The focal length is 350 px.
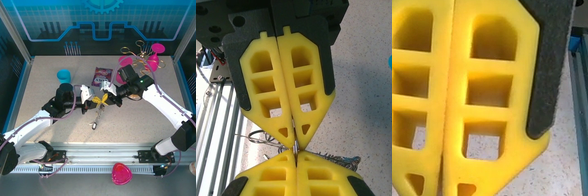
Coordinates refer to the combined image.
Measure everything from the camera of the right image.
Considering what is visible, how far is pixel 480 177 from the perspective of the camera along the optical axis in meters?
0.09

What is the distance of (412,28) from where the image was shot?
0.291ft

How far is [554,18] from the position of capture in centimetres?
8.2

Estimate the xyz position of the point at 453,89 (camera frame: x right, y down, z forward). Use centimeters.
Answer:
(-0.9, -0.2, 8.5)

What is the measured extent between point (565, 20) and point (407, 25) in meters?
0.04

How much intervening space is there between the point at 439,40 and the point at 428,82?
0.041ft

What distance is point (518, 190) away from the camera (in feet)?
1.33

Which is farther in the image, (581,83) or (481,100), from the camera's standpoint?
(581,83)

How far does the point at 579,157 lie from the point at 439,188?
16.01 inches

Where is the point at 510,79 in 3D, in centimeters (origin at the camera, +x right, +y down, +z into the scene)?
(0.5, -0.4, 8.5)

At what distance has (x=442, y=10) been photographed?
0.08 m

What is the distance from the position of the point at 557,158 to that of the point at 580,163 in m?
0.03

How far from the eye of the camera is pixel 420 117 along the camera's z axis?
0.295 ft

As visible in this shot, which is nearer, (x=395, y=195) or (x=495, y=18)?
(x=495, y=18)

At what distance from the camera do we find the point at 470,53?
8.4 cm

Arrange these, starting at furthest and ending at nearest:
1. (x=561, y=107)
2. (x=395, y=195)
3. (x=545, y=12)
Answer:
(x=561, y=107), (x=395, y=195), (x=545, y=12)

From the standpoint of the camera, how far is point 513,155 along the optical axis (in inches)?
3.41

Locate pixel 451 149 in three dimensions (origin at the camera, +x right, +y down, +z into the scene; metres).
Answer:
(-0.010, 0.013, 0.086)

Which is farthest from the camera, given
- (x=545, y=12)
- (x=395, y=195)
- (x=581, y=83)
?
(x=581, y=83)

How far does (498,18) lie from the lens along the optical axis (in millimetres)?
83

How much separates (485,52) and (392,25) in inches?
1.00

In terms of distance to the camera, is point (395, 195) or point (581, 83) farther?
point (581, 83)
